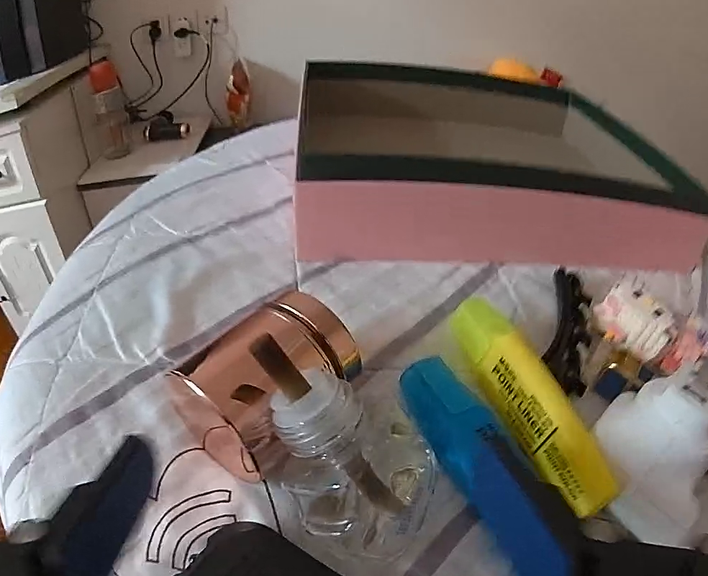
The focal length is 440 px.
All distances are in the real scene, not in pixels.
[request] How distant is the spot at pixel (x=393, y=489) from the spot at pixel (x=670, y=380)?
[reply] It's about 4 inches.
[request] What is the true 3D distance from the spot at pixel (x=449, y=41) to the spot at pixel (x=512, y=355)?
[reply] I'd say 51 inches.
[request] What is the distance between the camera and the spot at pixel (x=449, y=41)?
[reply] 46 inches or so.
